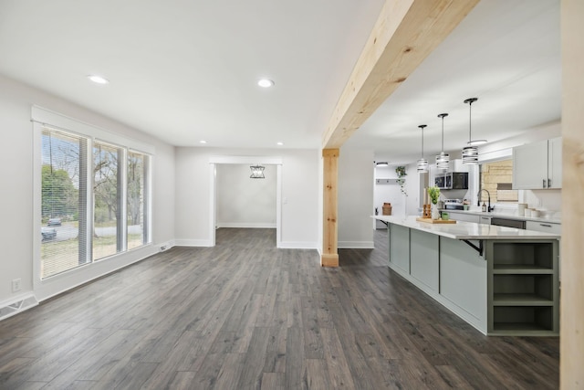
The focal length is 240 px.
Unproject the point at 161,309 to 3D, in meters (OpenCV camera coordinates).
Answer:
(-1.46, 1.27, 2.73)

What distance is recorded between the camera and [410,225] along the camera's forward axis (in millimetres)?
3252

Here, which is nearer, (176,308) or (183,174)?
(176,308)

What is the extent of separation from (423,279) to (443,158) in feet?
5.66

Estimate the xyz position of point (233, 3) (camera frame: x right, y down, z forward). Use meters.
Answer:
(-0.37, -1.19, 1.52)

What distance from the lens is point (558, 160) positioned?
139 inches

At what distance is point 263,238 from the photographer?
7.26m

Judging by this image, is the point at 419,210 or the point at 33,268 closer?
the point at 33,268

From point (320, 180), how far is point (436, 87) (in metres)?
2.66

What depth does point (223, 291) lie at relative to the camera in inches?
128

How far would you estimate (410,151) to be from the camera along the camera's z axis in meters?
6.23

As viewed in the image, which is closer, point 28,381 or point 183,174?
point 28,381

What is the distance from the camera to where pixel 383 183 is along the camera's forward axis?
9336 mm

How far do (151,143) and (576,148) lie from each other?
18.9 ft

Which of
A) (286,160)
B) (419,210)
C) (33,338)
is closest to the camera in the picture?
(33,338)

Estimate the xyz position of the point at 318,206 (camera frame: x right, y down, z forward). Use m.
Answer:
(0.60, 0.26, 5.44)

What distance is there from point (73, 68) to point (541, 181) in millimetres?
6113

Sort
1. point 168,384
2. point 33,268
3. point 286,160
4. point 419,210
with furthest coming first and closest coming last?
point 419,210 > point 286,160 > point 33,268 > point 168,384

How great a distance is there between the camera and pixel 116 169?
418 centimetres

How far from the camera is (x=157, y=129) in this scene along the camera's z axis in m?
4.41

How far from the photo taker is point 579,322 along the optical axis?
0.59 m

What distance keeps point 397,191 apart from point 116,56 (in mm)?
9092

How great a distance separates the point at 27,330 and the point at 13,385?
0.87m
